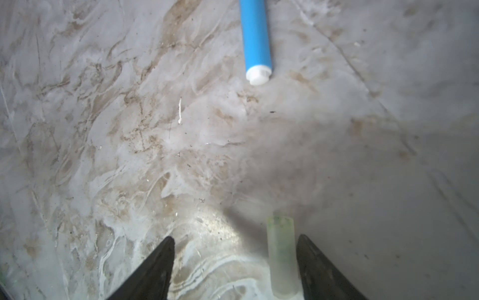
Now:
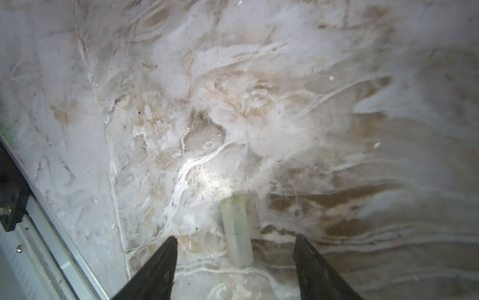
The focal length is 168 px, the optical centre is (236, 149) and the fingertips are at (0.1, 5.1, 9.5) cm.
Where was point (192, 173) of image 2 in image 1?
[105, 266]
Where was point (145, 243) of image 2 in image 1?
out of view
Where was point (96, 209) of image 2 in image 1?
out of view
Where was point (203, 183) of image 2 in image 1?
[112, 272]
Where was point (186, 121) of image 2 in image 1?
[94, 230]
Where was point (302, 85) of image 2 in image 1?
[137, 188]
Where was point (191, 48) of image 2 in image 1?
[86, 180]
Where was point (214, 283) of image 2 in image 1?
out of view
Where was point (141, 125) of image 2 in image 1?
[74, 241]
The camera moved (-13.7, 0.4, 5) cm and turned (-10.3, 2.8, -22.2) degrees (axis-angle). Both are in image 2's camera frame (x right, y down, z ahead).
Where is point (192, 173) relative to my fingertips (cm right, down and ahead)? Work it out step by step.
In image 1: (105, 266)
Lens distortion: small
Without the rotation = (105, 266) rotated by (10.3, -2.8, 22.2) degrees = (74, 175)
Parallax in x = 74 - 192 = -118 px
Pixels from centre = 74 - 236 = -162 px
Depth = (focal length × move right - pixels from centre × move ahead) / parallax = (168 × (-13.7) - (-162) × 5) / (-118) = (-2301.6 - (-810)) / (-118) = -1491.6 / (-118) = 12.6 cm
Right of the camera = (x - centre x) × depth / focal length = (192 - 236) × 12.6 / 168 = -3.3 cm
Down from the camera = (y - centre y) × depth / focal length = (173 - 149) × 12.6 / 168 = 1.8 cm
Offset = (right, down, depth) - fingertips = (-3.3, 1.8, 12.6) - (0.1, 5.1, 9.5) = (-3.4, -3.3, 3.1) cm
Between the fingers? no
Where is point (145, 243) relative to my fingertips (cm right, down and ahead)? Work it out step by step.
In image 1: out of view, so can't triangulate
Depth ≈ 14.5 cm
Right of the camera ≈ -7.8 cm
Down from the camera ≈ 7.6 cm
Offset = (right, down, depth) - fingertips = (-7.8, 7.6, 14.5) - (0.1, 5.1, 9.5) = (-7.9, 2.5, 5.0) cm
Between the fingers? no
